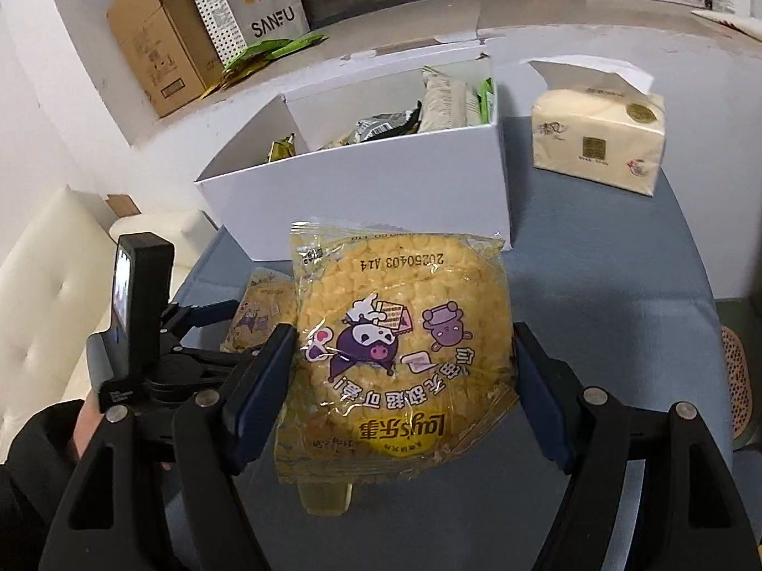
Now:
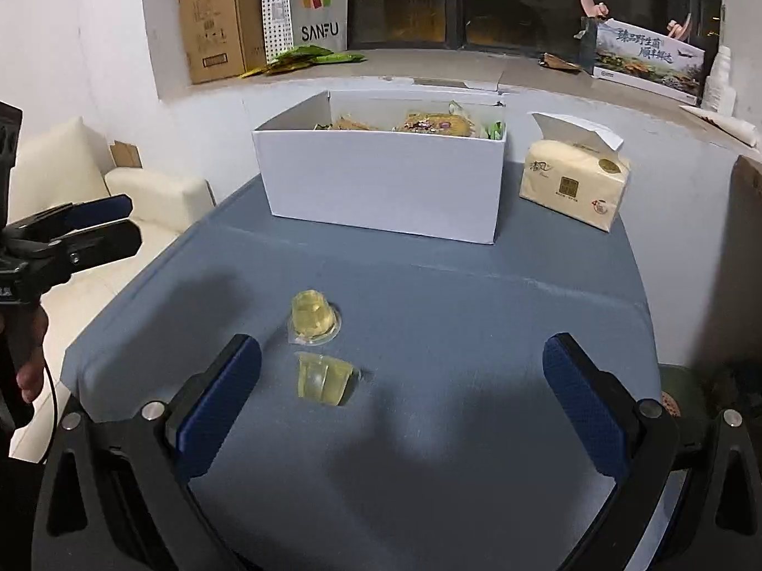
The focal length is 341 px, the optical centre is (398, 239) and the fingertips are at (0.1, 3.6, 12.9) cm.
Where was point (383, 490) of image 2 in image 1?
out of view
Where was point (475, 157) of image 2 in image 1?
[462, 149]
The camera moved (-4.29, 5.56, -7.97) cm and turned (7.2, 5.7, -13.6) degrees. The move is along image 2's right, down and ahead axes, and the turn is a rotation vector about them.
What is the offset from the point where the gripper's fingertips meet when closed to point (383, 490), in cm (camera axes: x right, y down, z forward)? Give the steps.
Same point in image 1: out of view, so can't triangulate
Depth ≈ 16.9 cm
Right of the camera ≈ -0.9 cm
Down from the camera ≈ 15.6 cm
From the fingertips = (right, down, depth) - fingertips = (-0.9, 15.6, 16.9) - (0.1, 3.6, 12.9) = (-1.0, 12.0, 4.0) cm
Would the fingertips close on that exact spot? no
